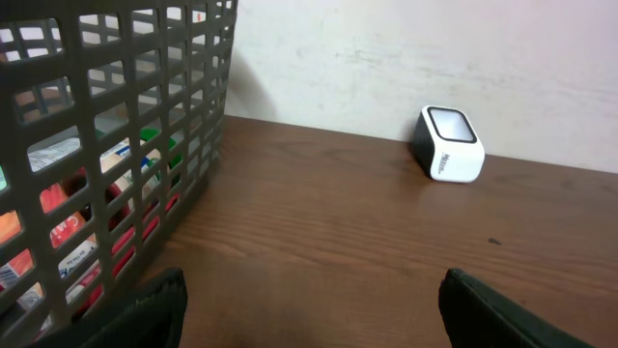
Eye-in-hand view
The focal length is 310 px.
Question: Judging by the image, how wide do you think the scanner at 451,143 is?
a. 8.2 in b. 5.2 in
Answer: b

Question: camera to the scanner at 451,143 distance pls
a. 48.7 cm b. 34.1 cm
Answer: a

